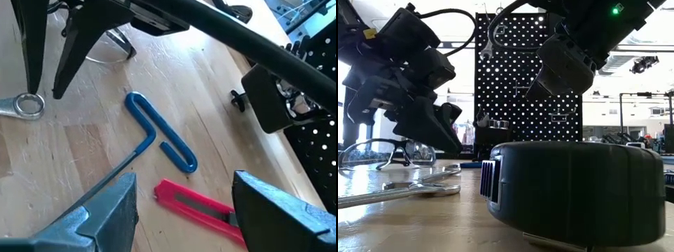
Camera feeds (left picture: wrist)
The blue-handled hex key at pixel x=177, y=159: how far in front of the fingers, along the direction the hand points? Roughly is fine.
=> 0.15 m.
